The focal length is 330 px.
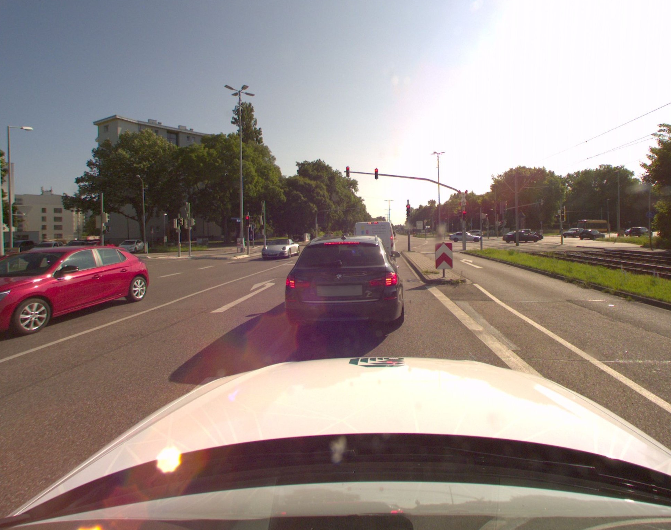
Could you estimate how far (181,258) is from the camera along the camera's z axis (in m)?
27.5

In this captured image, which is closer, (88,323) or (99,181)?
(88,323)

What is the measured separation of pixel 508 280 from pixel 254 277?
28.3 ft

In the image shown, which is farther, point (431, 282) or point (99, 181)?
point (99, 181)

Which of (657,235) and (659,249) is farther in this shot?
(657,235)

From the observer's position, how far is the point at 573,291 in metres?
7.89

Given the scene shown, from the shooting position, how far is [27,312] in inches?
262

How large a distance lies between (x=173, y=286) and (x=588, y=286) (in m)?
12.4

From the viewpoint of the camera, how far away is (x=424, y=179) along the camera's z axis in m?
25.8

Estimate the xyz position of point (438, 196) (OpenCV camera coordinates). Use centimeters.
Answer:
(1705, -1109, 5259)

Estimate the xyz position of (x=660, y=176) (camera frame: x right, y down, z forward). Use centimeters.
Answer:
(2451, -649, 2218)

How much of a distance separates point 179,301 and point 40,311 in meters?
2.50

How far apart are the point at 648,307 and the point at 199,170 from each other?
176ft

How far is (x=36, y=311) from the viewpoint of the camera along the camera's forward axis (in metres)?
6.71

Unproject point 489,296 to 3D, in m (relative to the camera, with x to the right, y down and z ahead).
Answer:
(3.54, 0.71, 7.42)

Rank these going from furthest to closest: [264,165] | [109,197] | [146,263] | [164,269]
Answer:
1. [264,165]
2. [109,197]
3. [164,269]
4. [146,263]

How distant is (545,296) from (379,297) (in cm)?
504

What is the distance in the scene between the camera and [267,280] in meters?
11.5

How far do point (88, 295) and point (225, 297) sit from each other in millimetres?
2682

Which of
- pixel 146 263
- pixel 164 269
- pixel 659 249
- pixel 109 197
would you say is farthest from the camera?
pixel 109 197

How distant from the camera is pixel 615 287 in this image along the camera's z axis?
24.9 ft

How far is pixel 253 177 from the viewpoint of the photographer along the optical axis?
4790 centimetres

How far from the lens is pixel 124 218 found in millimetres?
64983
